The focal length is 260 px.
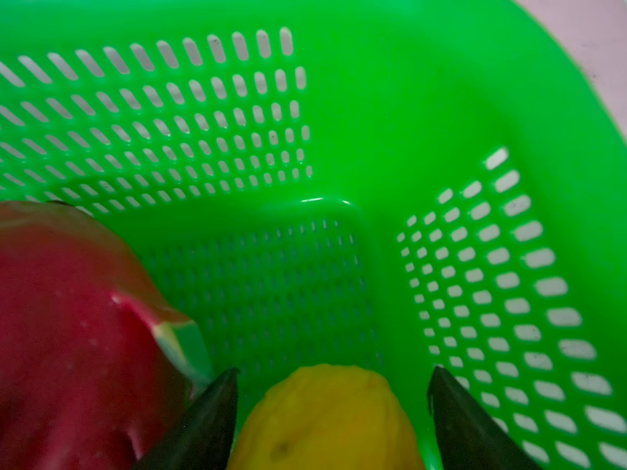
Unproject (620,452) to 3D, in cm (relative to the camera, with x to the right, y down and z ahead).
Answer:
(7.0, 4.7, 5.5)

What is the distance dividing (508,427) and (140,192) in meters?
0.171

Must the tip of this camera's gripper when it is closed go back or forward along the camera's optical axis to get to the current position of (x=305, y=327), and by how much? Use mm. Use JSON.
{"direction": "forward", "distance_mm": 42}

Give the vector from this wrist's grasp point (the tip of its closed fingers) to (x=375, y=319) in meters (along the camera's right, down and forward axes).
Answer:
(0.025, -0.008, 0.041)

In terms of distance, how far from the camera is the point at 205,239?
0.148 meters

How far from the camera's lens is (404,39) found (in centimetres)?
7.6

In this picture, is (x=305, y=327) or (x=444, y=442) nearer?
(x=444, y=442)

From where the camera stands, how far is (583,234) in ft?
0.185

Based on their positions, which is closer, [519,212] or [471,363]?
[519,212]

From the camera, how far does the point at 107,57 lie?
82mm

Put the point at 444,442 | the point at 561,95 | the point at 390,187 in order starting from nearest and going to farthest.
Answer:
the point at 561,95 → the point at 444,442 → the point at 390,187

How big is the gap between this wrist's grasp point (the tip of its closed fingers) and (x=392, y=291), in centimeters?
5.9

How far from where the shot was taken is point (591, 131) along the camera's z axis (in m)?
0.057

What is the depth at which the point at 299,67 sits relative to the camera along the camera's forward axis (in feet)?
0.297

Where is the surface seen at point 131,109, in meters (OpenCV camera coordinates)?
(-0.062, -0.040, 0.096)

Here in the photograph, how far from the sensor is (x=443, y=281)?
0.344 feet

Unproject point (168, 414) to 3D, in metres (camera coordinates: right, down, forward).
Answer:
(-0.045, 0.052, 0.088)

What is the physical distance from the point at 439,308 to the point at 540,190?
0.201 feet

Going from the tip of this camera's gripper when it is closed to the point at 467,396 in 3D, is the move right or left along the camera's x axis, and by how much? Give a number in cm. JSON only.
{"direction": "right", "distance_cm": 3.8}

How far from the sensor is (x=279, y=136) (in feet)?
0.374

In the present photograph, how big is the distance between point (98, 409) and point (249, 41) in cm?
10.7

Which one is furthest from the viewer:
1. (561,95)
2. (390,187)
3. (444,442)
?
(390,187)

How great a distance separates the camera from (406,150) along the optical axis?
4.02 inches

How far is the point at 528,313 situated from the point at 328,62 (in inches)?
3.81

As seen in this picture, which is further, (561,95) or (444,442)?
(444,442)

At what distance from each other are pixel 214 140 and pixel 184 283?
0.238 feet

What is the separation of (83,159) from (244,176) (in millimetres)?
59
